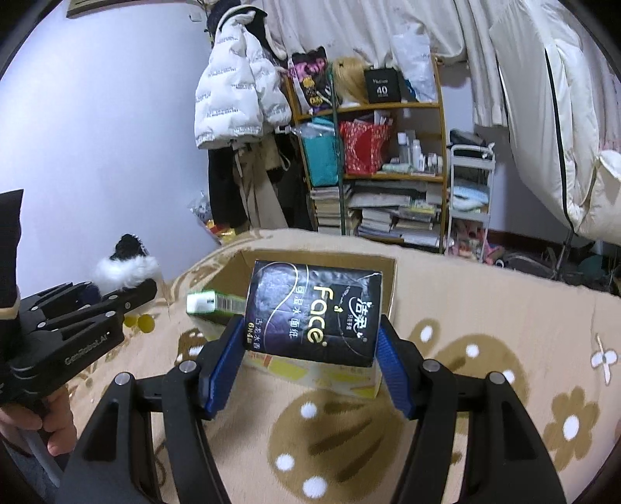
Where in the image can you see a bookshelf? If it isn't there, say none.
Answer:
(388, 162)
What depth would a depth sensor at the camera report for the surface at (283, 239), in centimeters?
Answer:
~65 cm
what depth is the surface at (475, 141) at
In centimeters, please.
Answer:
~71 cm
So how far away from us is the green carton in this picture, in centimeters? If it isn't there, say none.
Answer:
~26 cm
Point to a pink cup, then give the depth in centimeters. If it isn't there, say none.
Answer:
none
